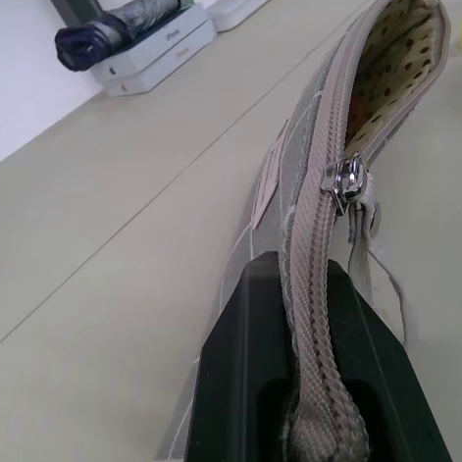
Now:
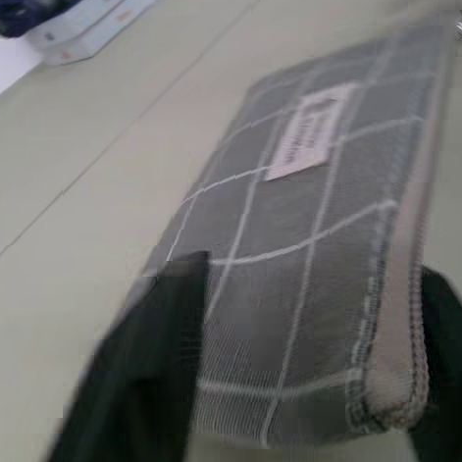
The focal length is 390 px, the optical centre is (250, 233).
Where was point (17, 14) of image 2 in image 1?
[86, 50]
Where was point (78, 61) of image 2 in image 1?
[136, 94]
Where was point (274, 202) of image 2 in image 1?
moved
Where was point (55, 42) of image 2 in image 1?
[116, 76]
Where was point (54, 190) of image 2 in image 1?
[108, 225]
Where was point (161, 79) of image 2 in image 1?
[216, 121]
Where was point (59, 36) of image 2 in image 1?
[121, 71]
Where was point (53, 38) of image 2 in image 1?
[115, 73]
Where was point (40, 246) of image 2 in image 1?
[93, 282]
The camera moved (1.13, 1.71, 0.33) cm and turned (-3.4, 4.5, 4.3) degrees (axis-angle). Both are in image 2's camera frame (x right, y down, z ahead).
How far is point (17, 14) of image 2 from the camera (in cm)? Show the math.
In image 1: (86, 50)
Lens distortion: too large to triangulate
Depth by eye ≈ 45.8 cm
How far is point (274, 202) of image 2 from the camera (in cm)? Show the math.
In image 1: it moved, so can't triangulate
Depth by eye ≈ 14.2 cm
